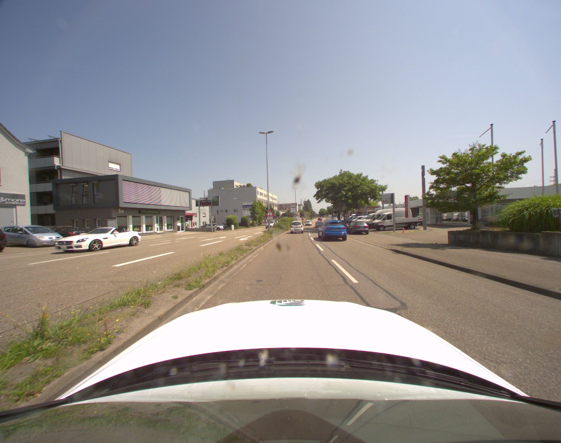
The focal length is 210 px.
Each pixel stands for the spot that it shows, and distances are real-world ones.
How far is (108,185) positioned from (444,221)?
153 feet

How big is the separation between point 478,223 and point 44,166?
43.9 meters

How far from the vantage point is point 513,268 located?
5.76 m

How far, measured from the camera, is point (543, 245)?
781 cm

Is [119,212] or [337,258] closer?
[337,258]

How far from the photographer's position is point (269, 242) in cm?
1601

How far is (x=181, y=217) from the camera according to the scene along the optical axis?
122 ft

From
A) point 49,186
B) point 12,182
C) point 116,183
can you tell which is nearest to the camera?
point 12,182

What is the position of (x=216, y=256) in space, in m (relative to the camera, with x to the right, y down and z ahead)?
(-2.47, 1.31, 7.64)

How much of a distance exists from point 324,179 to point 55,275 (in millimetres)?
36745

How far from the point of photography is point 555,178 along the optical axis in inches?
472

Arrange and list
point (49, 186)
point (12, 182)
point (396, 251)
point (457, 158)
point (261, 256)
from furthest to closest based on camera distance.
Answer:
point (49, 186) > point (12, 182) > point (457, 158) > point (396, 251) > point (261, 256)

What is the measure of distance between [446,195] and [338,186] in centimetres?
1639

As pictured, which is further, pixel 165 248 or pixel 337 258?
pixel 165 248

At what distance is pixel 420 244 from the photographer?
12677mm

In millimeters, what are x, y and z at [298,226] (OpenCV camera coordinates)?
(1734, 727, 25574)

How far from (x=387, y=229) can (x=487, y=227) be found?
17.2 m

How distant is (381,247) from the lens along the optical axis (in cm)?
1181

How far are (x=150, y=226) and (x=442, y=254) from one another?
109 ft

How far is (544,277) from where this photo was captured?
4831mm

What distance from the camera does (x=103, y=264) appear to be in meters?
7.49

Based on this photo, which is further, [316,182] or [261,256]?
[316,182]

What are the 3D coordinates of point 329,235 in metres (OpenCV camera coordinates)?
(3.22, 1.09, 15.00)
